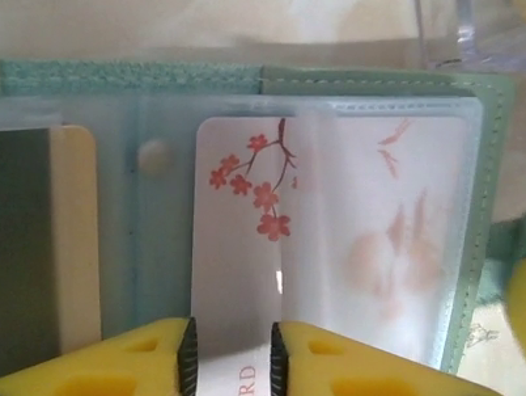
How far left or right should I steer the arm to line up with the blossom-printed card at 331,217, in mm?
18 millimetres right to line up with the blossom-printed card at 331,217.
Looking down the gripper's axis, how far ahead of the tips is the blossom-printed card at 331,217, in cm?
Around 1.2 centimetres forward.
